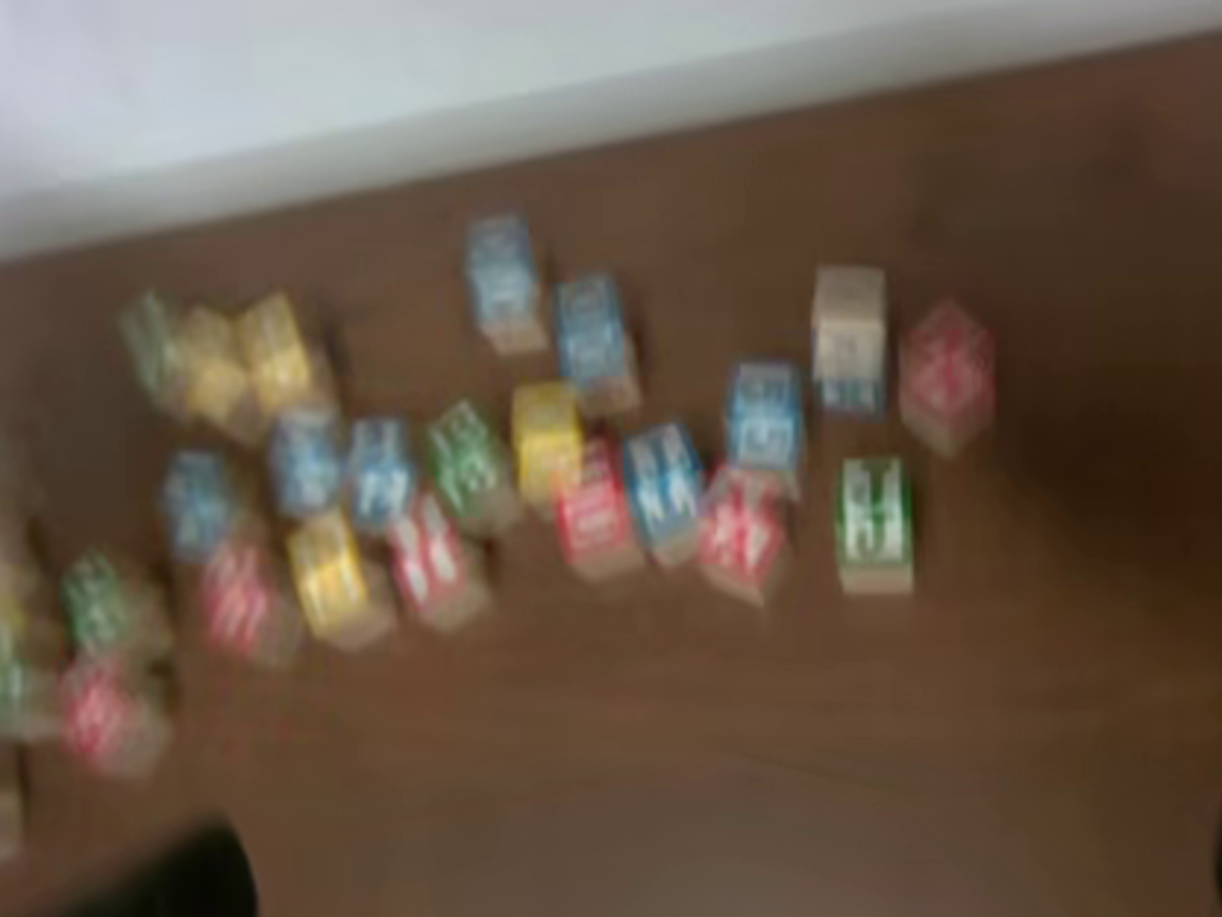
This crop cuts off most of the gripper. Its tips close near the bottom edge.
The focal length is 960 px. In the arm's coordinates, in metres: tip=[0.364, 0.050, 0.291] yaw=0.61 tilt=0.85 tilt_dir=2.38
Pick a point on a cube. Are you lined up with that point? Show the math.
Cube: at (947, 357)
Where the gripper would land, going straight down: (882, 914)
Offset right in the image ~ 0.044 m
Offset up in the image ~ 0.223 m
Image right, in the arm's axes = (cos(yaw), sin(yaw)) = (cos(0.61), sin(0.61)) = (0.820, 0.573)
Image up, in the arm's axes = (-sin(yaw), cos(yaw)) = (-0.573, 0.820)
Move = offset right * image right + offset up * image up = 0.044 * (0.820, 0.573) + 0.223 * (-0.573, 0.820) = (-0.092, 0.208) m
Goal = tip + move = (0.364, 0.050) + (-0.092, 0.208) = (0.272, 0.258) m
Distance to move = sqrt((-0.092)**2 + 0.208**2) = 0.227 m
Lined up (within 0.02 m)? 0.227 >= 0.02, so no
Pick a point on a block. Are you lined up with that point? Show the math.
Block: at (876, 498)
Where the gripper would land, going straight down: (882, 914)
Offset right in the image ~ 0.009 m
Offset up in the image ~ 0.162 m
Image right, in the arm's axes = (cos(yaw), sin(yaw)) = (cos(0.61), sin(0.61)) = (0.820, 0.573)
Image up, in the arm's axes = (-sin(yaw), cos(yaw)) = (-0.573, 0.820)
Move = offset right * image right + offset up * image up = 0.009 * (0.820, 0.573) + 0.162 * (-0.573, 0.820) = (-0.085, 0.138) m
Goal = tip + move = (0.364, 0.050) + (-0.085, 0.138) = (0.279, 0.188) m
Distance to move = sqrt((-0.085)**2 + 0.138**2) = 0.162 m
Lined up (within 0.02 m)? 0.162 >= 0.02, so no
